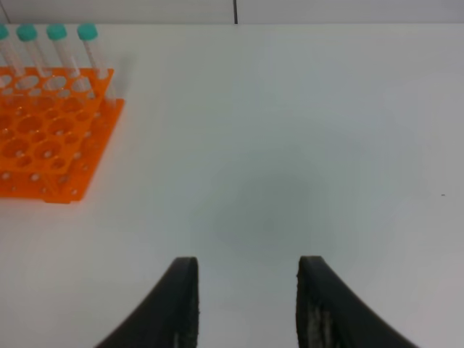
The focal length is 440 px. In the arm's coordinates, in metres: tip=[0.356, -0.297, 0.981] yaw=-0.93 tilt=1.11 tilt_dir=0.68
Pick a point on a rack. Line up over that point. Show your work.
Rack: pixel (43, 130)
Going straight down, the gripper lands: below the image
Error right in the image ≈ -0.214 m
Error up in the image ≈ 0.282 m
Image right, in the arm's axes = (cos(yaw), sin(yaw)) = (cos(-0.93), sin(-0.93)) = (0.598, -0.802)
Image up, in the arm's axes = (-sin(yaw), cos(yaw)) = (0.802, 0.598)
Move = error right × image right + error up × image up = -0.214 × (0.598, -0.802) + 0.282 × (0.802, 0.598) = (0.098, 0.340) m
New position = tip + move = (0.356, -0.297) + (0.098, 0.340) = (0.454, 0.043) m
Length of the move = √(0.098² + 0.340²) = 0.354 m
Lined up before moving (within 0.02 m)? 0.354 ≥ 0.02, so no
